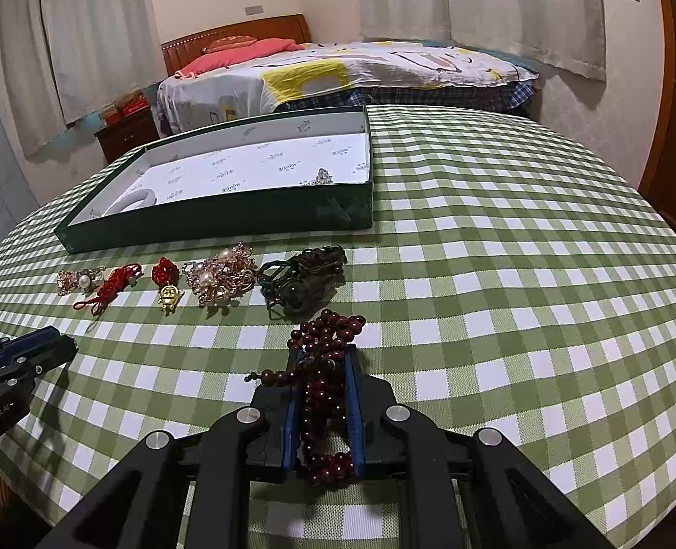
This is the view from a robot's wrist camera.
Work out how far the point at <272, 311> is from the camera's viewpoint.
Somewhere near 161mm.

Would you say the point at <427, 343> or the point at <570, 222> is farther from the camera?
The point at <570, 222> is farther.

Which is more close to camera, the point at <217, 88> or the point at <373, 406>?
The point at <373, 406>, it seems.

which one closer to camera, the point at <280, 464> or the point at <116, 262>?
The point at <280, 464> is nearer.

